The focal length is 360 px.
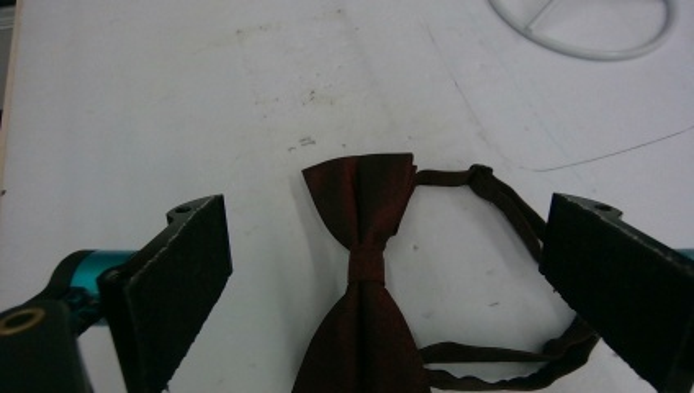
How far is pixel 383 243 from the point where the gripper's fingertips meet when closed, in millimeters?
59

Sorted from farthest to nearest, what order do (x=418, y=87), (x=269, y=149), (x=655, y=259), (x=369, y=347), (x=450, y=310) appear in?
(x=418, y=87) > (x=269, y=149) > (x=450, y=310) > (x=369, y=347) > (x=655, y=259)

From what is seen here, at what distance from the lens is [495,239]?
7.16 inches

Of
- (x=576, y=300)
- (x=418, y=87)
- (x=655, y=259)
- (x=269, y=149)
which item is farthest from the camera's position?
(x=418, y=87)

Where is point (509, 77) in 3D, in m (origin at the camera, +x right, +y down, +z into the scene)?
(0.105, -0.076, 0.227)

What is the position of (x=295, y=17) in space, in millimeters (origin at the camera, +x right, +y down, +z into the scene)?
(-35, -123, 244)

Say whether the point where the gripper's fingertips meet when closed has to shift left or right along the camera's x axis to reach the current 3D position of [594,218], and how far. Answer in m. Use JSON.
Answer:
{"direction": "right", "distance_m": 0.048}

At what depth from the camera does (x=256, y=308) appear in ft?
0.540

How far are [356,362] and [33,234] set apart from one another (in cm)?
17.1

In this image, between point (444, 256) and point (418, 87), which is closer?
point (444, 256)

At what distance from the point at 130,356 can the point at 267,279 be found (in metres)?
0.111

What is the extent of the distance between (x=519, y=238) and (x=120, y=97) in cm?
24.2

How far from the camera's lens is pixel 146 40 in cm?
23.3

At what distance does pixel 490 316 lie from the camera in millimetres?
166

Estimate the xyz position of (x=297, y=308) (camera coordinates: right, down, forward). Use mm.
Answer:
(-23, 52, 165)

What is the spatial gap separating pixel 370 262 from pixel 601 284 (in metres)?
0.092

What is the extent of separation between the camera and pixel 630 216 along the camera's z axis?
0.620 ft

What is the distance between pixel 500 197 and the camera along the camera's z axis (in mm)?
184

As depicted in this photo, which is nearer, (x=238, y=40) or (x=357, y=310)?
(x=357, y=310)

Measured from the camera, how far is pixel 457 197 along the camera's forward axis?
0.191m

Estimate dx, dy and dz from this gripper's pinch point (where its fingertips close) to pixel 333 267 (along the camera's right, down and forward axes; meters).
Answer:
(-0.015, 0.028, 0.061)

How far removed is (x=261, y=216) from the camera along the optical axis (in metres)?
0.184

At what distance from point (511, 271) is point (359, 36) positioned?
6.81 inches

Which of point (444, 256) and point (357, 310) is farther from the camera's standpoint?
point (444, 256)

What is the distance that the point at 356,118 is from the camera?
21.1 cm

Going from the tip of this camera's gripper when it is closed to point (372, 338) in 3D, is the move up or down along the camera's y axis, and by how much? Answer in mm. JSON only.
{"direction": "down", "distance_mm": 50}

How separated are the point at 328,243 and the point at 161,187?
9.4cm
